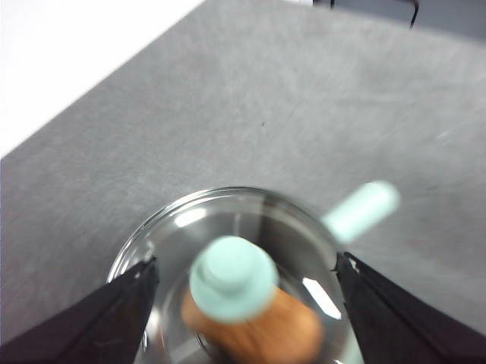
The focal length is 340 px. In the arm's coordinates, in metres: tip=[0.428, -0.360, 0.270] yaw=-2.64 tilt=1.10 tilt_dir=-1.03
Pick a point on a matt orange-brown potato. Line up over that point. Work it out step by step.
Matt orange-brown potato: at (263, 329)
Where the gripper would land: (266, 356)
Error right in the picture ~ -0.001 m
Error up in the picture ~ 0.014 m
Picture right, in the arm's axes = (cos(yaw), sin(yaw)) = (cos(-2.64), sin(-2.64)) = (-0.877, -0.481)
Picture up, in the arm's axes = (-sin(yaw), cos(yaw)) = (0.481, -0.877)
Move = error right * picture right + error up * picture up = -0.001 * (-0.877, -0.481) + 0.014 * (0.481, -0.877) = (0.008, -0.012) m
Goal = tip + move = (0.428, -0.360) + (0.008, -0.012) = (0.436, -0.372) m
Length of the move = sqrt(0.008**2 + (-0.012)**2) = 0.014 m
Lined up before moving (within 0.02 m)? 0.014 < 0.02, so yes
